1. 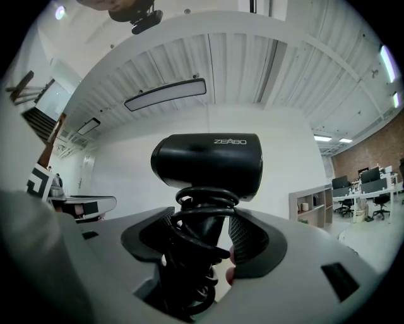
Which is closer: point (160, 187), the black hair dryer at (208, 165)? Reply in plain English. The black hair dryer at (208, 165) is closer.
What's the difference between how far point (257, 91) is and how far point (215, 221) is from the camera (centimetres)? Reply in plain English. The gap is 104.4 cm.
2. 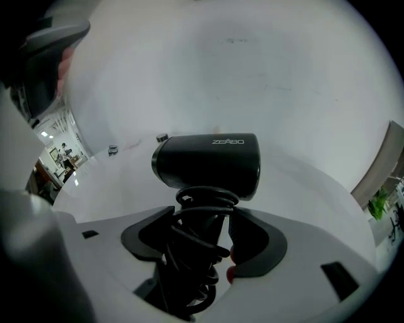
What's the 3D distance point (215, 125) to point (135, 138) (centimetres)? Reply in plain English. Roughly 54.8 cm in a straight line.
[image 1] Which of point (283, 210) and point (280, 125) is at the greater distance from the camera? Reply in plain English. I think point (280, 125).
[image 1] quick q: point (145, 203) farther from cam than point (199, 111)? no
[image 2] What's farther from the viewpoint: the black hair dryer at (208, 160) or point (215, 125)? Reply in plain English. The more distant is point (215, 125).
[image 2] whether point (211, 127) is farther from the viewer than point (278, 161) yes
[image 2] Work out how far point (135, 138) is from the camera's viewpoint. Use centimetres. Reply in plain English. Maybe 56.1 cm.
